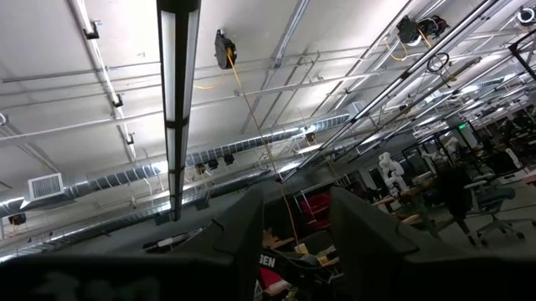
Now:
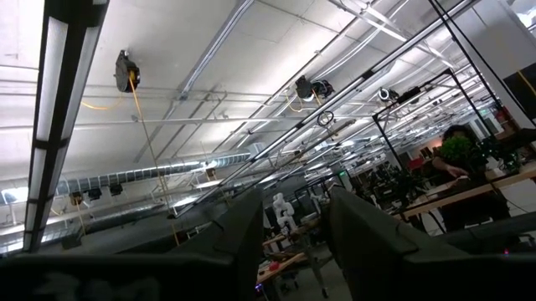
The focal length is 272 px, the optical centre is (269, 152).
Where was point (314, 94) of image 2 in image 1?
[421, 35]
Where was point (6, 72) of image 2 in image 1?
[139, 69]
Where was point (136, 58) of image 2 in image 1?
[231, 34]
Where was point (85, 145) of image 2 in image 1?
[201, 122]
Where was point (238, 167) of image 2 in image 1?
[337, 130]
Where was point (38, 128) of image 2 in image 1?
[167, 111]
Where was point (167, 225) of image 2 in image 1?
[277, 188]
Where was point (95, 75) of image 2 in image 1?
[200, 58]
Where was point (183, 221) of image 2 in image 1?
[289, 185]
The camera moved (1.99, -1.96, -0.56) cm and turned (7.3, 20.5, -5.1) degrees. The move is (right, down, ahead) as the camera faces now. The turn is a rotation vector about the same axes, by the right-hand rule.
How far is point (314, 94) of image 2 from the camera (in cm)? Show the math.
Match in image 1: (421, 35)
Lens distortion: small
With the camera's turn undone = (421, 35) rotated by (-7.3, -20.5, 5.1) degrees = (314, 93)
Parallax in y = 93 − 94 = -1 px, too small to triangulate
Depth ≈ 438.0 cm
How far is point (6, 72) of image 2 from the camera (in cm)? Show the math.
Match in image 1: (139, 69)
Lens distortion: small
With the camera's turn undone = (139, 69) rotated by (-7.3, -20.5, 5.1) degrees = (6, 69)
Parallax in y = 69 − 72 = -3 px, too small to triangulate
Depth ≈ 205.2 cm
